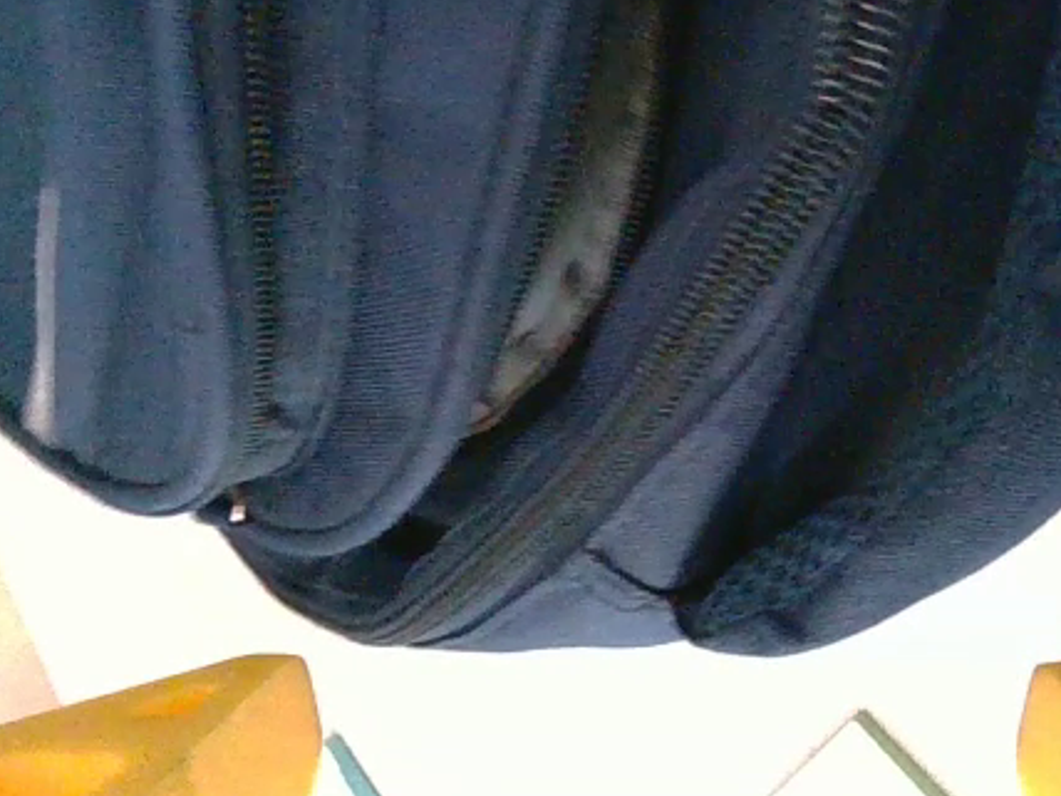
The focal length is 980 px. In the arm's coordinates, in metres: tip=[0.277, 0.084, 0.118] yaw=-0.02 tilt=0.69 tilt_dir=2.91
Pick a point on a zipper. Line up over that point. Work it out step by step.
Zipper: at (871, 8)
Going straight down, the gripper lands at: (860, 551)
Error right in the picture ≈ -0.001 m
Error up in the picture ≈ 0.064 m
Picture right, in the arm's axes = (cos(yaw), sin(yaw)) = (cos(-0.02), sin(-0.02)) = (1.000, -0.020)
Picture up, in the arm's axes = (-sin(yaw), cos(yaw)) = (0.020, 1.000)
Move = error right × picture right + error up × picture up = -0.001 × (1.000, -0.020) + 0.064 × (0.020, 1.000) = (0.000, 0.064) m
New position = tip + move = (0.277, 0.084) + (0.000, 0.064) = (0.277, 0.148) m
Length of the move = √(0.000² + 0.064²) = 0.064 m
Lined up already (within 0.02 m)? 0.064 ≥ 0.02, so no
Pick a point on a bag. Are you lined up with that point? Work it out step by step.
Bag: at (524, 368)
Going straight down, the gripper lands at: (860, 551)
Error right in the picture ≈ -0.062 m
Error up in the picture ≈ 0.010 m
Picture right, in the arm's axes = (cos(yaw), sin(yaw)) = (cos(-0.02), sin(-0.02)) = (1.000, -0.020)
Picture up, in the arm's axes = (-sin(yaw), cos(yaw)) = (0.020, 1.000)
Move = error right × picture right + error up × picture up = -0.062 × (1.000, -0.020) + 0.010 × (0.020, 1.000) = (-0.062, 0.011) m
New position = tip + move = (0.277, 0.084) + (-0.062, 0.011) = (0.215, 0.095) m
Length of the move = √((-0.062)² + 0.011²) = 0.063 m
Lined up (within 0.02 m)? 0.063 ≥ 0.02, so no
